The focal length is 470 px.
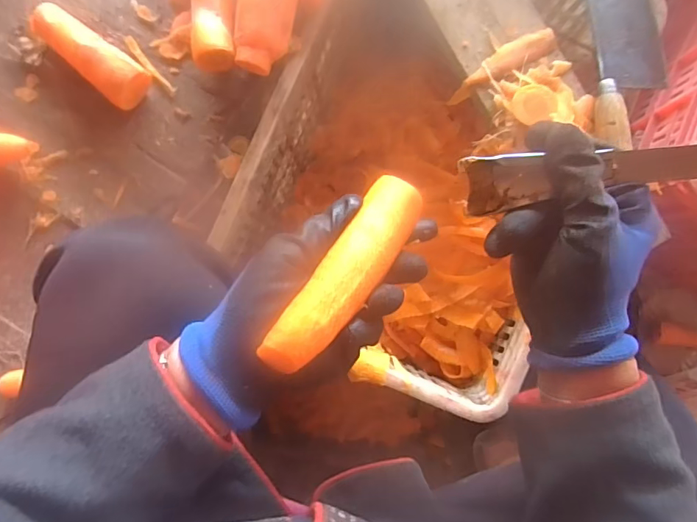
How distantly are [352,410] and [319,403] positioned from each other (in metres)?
0.05

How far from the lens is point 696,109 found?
0.50 meters

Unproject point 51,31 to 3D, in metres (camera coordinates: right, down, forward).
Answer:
(-0.280, -0.217, 0.456)

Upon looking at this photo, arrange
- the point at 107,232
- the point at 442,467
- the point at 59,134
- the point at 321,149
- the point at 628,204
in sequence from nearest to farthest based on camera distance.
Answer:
1. the point at 628,204
2. the point at 107,232
3. the point at 59,134
4. the point at 321,149
5. the point at 442,467

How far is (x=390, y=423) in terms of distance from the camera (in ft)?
2.45

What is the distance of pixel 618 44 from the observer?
1.592 feet

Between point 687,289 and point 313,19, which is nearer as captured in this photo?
point 313,19

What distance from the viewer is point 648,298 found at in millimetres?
753

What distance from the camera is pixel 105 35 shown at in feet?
1.60

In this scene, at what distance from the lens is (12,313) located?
476mm

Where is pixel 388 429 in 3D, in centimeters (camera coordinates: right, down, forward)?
(6.4, 26.9, 74.6)

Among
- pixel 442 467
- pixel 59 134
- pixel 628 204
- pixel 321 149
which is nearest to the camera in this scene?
pixel 628 204

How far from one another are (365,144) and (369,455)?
1.565 feet

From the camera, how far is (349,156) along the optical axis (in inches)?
26.24

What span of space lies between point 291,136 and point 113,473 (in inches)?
16.27

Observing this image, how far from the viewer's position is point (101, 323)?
373 millimetres

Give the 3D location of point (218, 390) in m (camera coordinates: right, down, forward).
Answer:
(-0.074, 0.074, 0.272)

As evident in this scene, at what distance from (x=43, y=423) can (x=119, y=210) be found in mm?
254

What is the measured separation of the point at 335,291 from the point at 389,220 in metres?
0.06

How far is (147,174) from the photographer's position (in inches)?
19.09

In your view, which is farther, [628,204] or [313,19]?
[313,19]

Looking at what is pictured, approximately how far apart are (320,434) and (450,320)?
1.052ft
